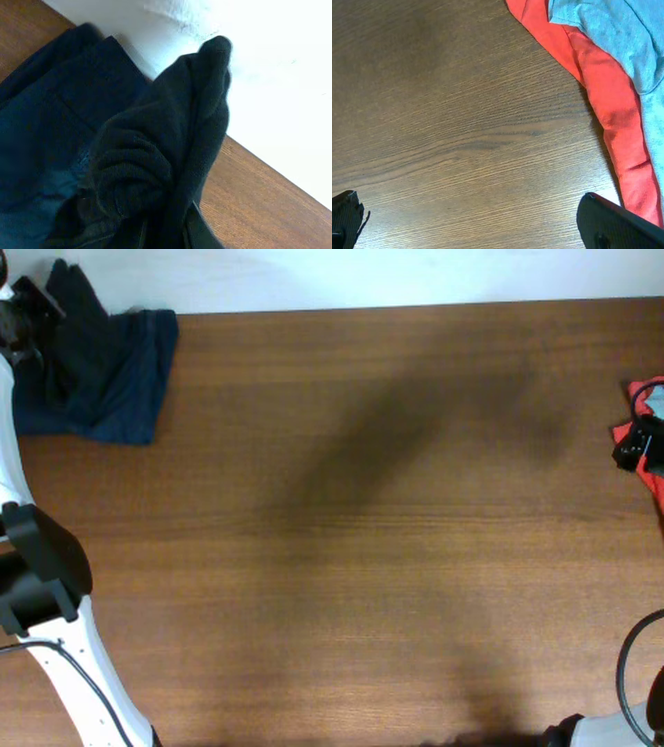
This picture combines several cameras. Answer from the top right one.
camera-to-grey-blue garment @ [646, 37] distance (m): 0.207
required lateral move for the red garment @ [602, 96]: right
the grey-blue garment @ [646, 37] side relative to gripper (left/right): right
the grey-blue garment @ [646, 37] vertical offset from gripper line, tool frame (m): 0.049 up
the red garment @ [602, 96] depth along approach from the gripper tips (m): 0.142
